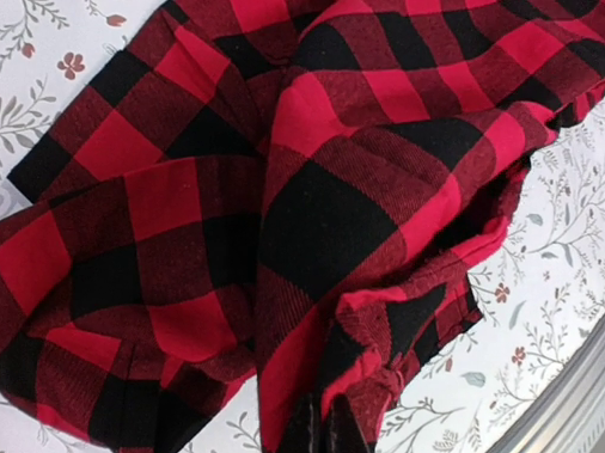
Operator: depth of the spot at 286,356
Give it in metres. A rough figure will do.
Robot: 0.11 metres.
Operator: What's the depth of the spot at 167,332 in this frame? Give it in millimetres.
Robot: 176 millimetres.
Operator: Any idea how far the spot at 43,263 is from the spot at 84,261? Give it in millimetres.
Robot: 22 millimetres.
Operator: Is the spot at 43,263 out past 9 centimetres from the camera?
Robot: Yep.
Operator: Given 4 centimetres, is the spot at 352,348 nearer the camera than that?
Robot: Nope.
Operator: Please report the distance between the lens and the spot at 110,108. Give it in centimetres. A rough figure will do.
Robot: 20 centimetres.
